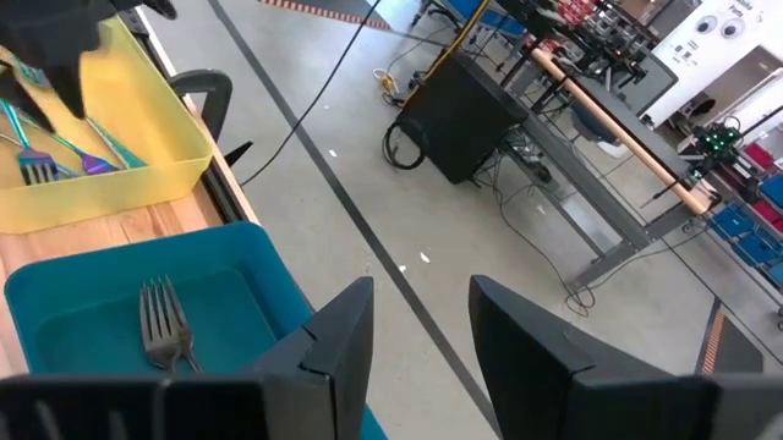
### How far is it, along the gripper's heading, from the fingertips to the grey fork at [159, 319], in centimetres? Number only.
18.9

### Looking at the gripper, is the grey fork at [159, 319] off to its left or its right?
left

